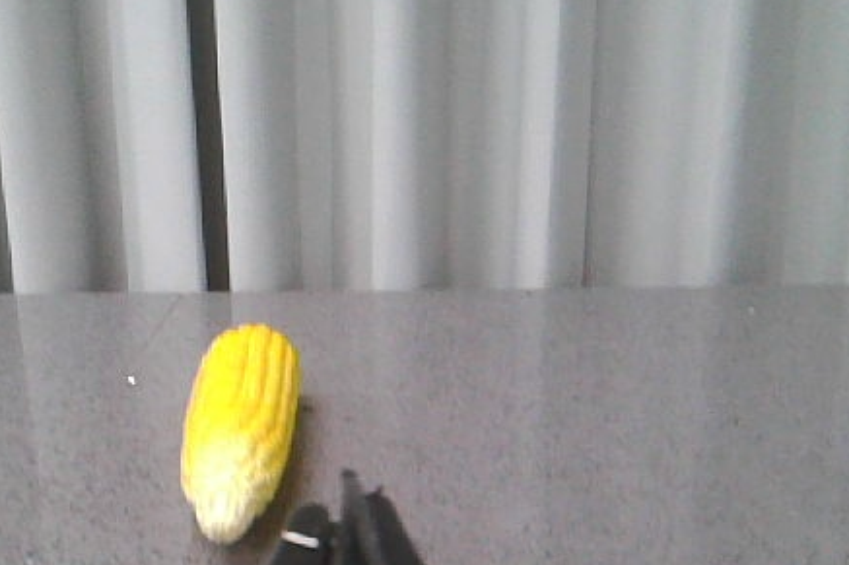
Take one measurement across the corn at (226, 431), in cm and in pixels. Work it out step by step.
True size ≈ 4.4 cm
Edges: (186, 424), (289, 442)
Apparent size = √((289 - 186)² + (442 - 424)²) = 105 px
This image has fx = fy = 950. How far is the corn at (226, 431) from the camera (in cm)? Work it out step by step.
Distance from the camera = focal length × true size / apparent size = 950 × 4.4 / 105 = 39.8 cm
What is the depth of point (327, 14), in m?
0.71
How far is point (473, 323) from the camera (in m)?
0.66
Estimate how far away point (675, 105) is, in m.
0.72
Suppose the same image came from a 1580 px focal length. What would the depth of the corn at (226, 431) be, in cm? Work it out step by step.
Distance from the camera = focal length × true size / apparent size = 1580 × 4.4 / 105 = 66.2 cm
